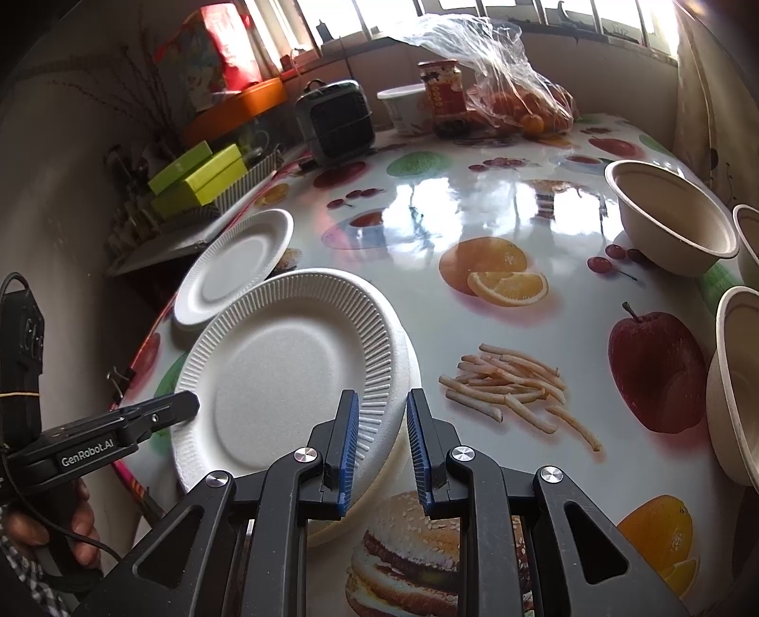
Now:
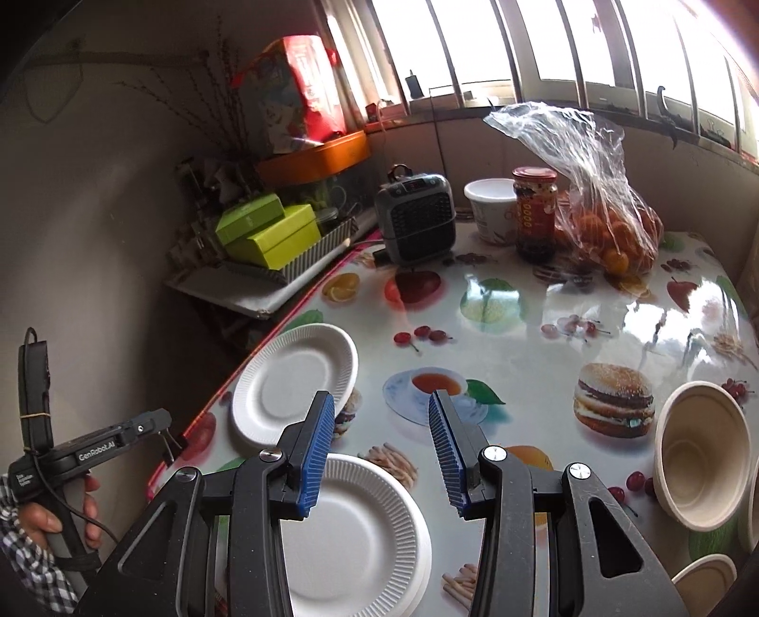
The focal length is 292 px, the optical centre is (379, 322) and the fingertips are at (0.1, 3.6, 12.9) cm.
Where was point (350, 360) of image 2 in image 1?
[286, 227]
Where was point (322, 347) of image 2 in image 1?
[260, 230]
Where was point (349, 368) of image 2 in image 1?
[285, 233]
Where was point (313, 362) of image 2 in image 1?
[252, 245]
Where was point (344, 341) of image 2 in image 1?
[280, 215]
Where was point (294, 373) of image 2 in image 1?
[233, 260]
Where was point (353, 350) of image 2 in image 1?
[289, 218]
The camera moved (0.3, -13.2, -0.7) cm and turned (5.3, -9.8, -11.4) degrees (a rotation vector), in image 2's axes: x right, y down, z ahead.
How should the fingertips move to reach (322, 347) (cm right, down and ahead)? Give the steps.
Same point in image 1: (260, 230)
Lens distortion: too large to triangulate
Estimated depth ≈ 35.7 cm
Right of the camera = (x - centre x) × depth / focal length = (322 - 379) × 35.7 / 292 = -7.0 cm
Down from the camera = (y - centre y) × depth / focal length = (347 - 322) × 35.7 / 292 = 3.1 cm
Offset = (right, down, depth) - fingertips = (-7.0, 3.1, 35.7) - (0.1, 3.6, 12.9) = (-7.1, -0.5, 22.8) cm
Between the fingers? no
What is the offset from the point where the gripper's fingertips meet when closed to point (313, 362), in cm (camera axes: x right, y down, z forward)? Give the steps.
Same point in image 1: (252, 245)
Lens distortion: too large to triangulate
Estimated depth ≈ 34.7 cm
Right of the camera ≈ -8.0 cm
Down from the camera ≈ 4.9 cm
Offset = (right, down, depth) - fingertips = (-8.0, 4.9, 34.7) - (0.1, 3.6, 12.9) = (-8.1, 1.3, 21.8) cm
Between the fingers? no
